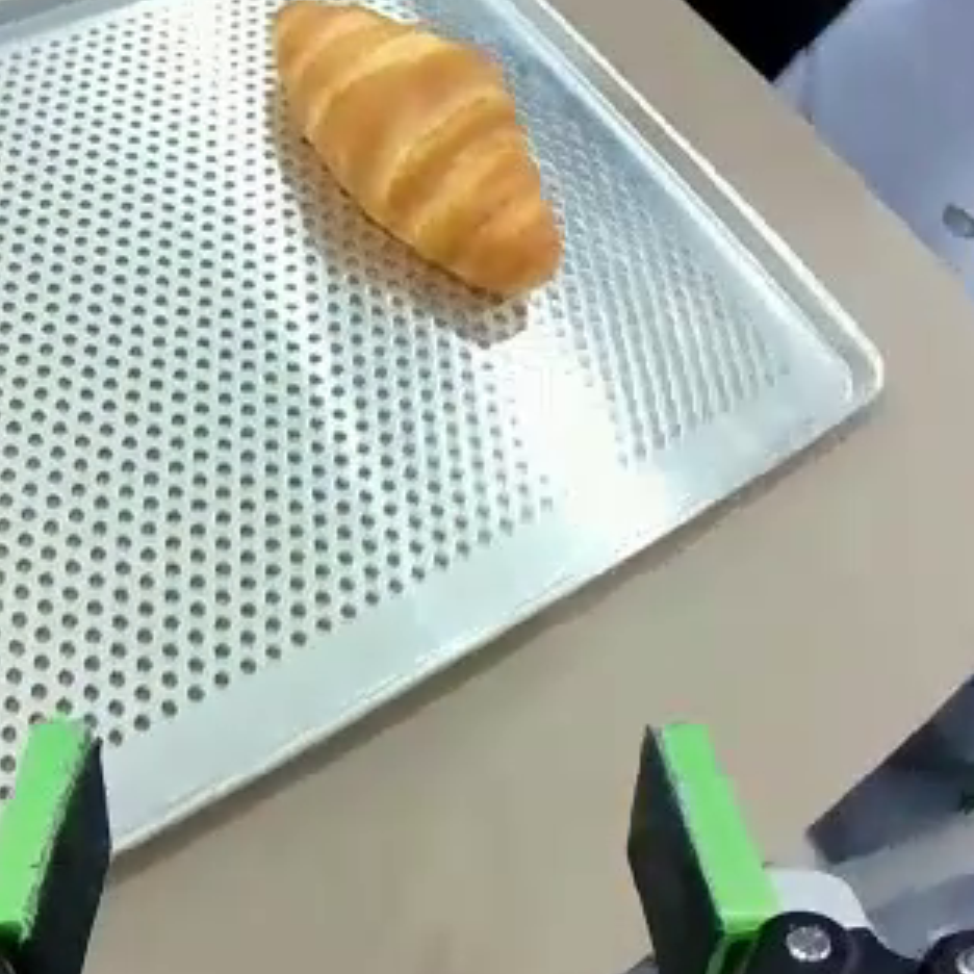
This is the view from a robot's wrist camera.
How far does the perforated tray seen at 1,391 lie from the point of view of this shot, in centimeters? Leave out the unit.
33.2
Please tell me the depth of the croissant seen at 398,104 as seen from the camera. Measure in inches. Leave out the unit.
14.1
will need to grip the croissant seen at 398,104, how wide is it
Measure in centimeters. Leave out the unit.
6.6
